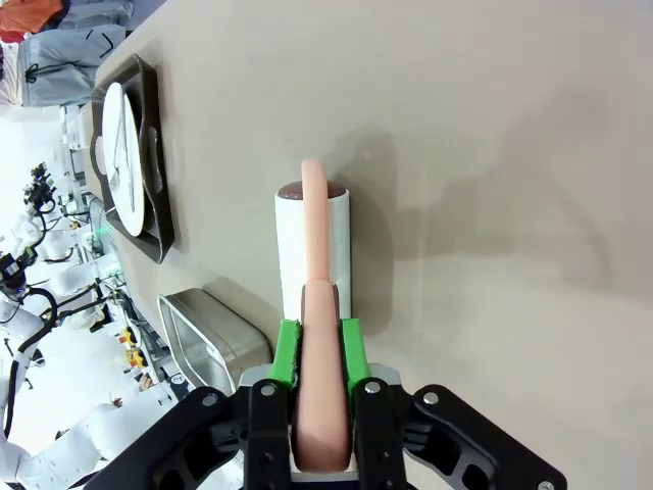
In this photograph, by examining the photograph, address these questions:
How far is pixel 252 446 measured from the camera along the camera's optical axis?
8.7cm

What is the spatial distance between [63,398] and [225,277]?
329.5cm

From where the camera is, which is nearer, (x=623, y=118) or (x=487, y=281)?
(x=623, y=118)

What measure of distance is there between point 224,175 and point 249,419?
27.0cm

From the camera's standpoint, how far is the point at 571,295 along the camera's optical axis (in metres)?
0.15

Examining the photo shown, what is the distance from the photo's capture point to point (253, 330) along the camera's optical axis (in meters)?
0.36

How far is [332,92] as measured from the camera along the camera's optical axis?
0.21 m

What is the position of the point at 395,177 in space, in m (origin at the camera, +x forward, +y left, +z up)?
(0.202, -0.038, 0.041)

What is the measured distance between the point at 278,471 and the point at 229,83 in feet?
0.97

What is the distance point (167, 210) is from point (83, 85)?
1197 millimetres

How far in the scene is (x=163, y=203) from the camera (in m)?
0.45

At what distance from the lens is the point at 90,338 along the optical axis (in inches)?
113.26

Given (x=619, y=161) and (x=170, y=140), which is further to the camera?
(x=170, y=140)

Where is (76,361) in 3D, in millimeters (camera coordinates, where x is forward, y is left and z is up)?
(2709, 2283, -1006)

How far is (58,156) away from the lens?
3.12 metres

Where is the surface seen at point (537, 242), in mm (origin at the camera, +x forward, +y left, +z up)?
(154, -98, 4)

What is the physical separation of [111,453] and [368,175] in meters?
0.84

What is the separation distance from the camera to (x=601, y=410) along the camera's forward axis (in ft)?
0.47

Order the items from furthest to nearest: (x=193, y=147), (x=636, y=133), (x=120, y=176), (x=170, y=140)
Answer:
(x=120, y=176)
(x=170, y=140)
(x=193, y=147)
(x=636, y=133)

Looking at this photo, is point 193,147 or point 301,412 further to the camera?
point 193,147

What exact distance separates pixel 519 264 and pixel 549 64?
9.5 centimetres

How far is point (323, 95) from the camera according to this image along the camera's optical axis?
219 mm

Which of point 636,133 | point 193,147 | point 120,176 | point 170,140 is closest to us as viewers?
point 636,133
